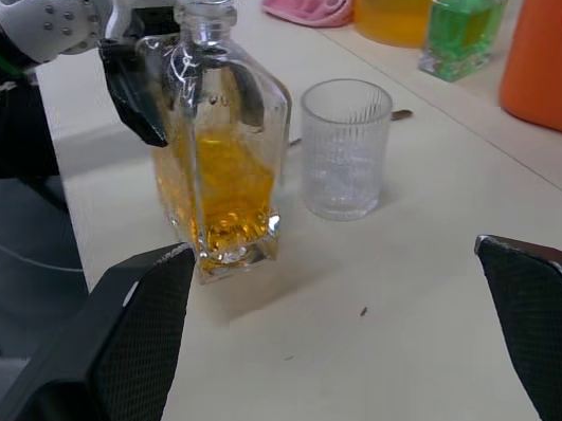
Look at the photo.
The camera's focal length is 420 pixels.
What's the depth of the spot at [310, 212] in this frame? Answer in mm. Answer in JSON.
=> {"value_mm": 354}
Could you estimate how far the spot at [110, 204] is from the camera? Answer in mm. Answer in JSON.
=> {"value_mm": 364}
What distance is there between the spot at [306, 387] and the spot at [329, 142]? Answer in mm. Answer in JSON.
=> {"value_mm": 163}
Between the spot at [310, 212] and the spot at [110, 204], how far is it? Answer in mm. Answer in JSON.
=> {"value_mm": 173}
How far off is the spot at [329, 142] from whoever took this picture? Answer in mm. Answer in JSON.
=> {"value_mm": 295}
